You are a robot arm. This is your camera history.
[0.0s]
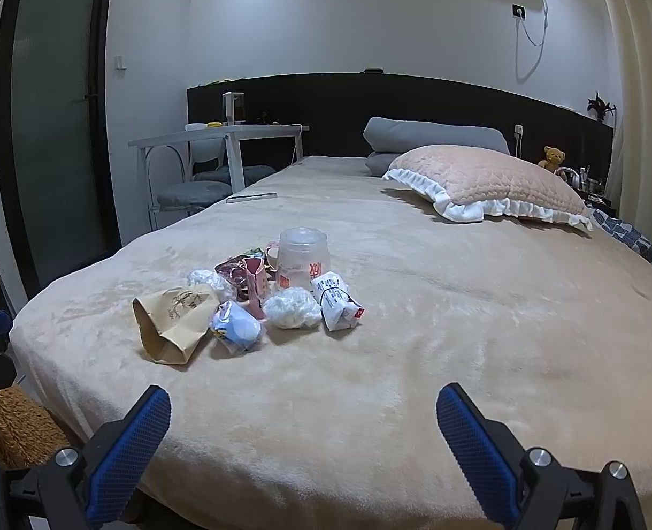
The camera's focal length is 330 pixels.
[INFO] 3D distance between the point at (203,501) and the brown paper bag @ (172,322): 18.4 cm.
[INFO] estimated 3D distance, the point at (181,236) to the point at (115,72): 162.0 cm.
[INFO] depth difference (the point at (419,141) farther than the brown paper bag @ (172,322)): 105.2 cm.
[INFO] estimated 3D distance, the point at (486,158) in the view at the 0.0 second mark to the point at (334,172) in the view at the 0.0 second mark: 79.9 cm.
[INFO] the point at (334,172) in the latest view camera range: 148.4 cm.
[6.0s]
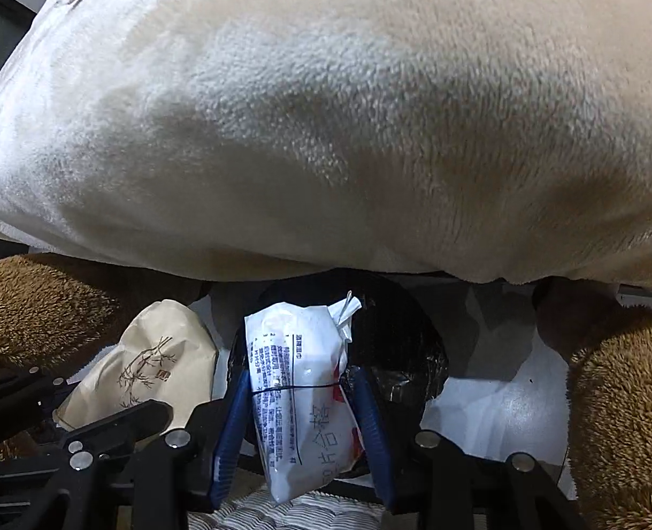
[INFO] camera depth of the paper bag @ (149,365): 12.8 cm.
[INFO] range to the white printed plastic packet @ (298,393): 10.7 cm.
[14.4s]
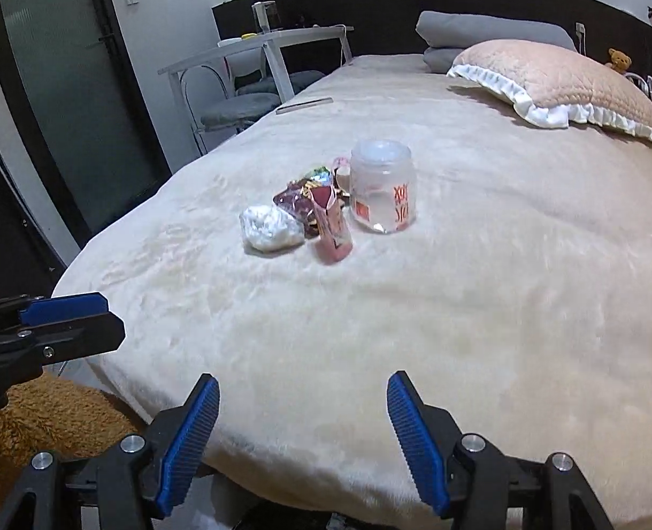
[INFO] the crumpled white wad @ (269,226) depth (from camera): 30.6 cm.
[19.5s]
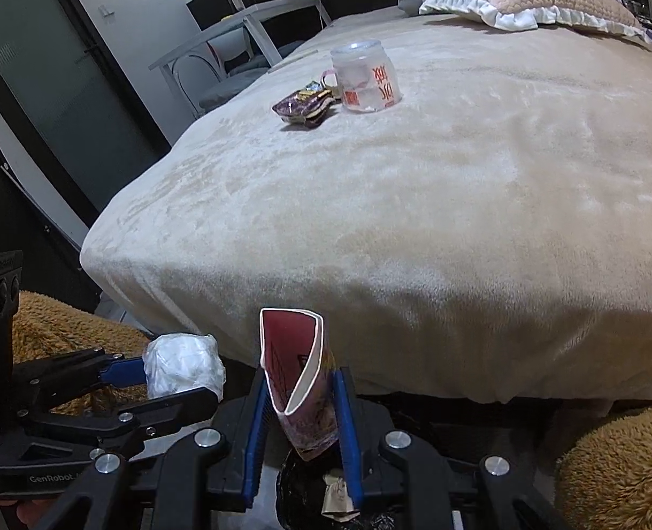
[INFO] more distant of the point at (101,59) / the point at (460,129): The point at (101,59).
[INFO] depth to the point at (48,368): 14.6 cm.
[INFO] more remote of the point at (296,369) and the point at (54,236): The point at (54,236).
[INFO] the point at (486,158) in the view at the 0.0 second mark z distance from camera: 80.8 cm.
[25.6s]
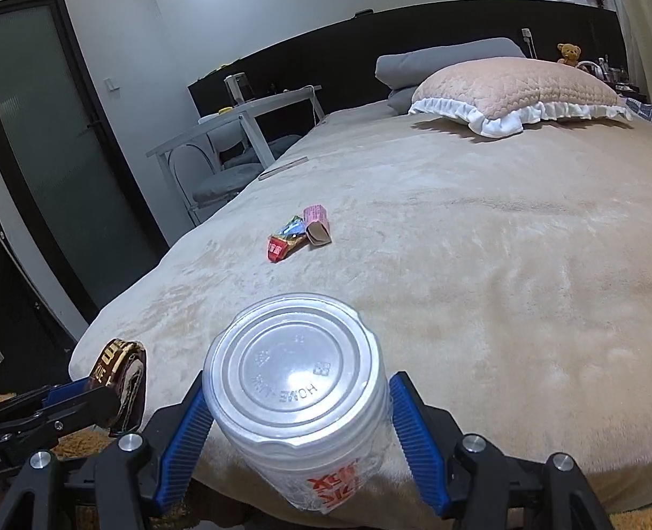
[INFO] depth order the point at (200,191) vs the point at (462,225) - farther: The point at (200,191).
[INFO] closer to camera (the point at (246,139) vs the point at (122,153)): The point at (122,153).
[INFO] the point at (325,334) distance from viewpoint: 10.5 cm.
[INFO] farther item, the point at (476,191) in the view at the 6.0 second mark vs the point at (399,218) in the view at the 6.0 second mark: The point at (399,218) in the view at the 6.0 second mark.
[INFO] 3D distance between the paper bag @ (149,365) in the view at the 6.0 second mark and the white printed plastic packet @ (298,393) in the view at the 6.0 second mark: 7.4 cm.
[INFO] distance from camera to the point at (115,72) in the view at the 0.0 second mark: 137.4 cm.
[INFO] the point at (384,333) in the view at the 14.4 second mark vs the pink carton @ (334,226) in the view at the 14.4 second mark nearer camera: The point at (384,333) in the view at the 14.4 second mark.
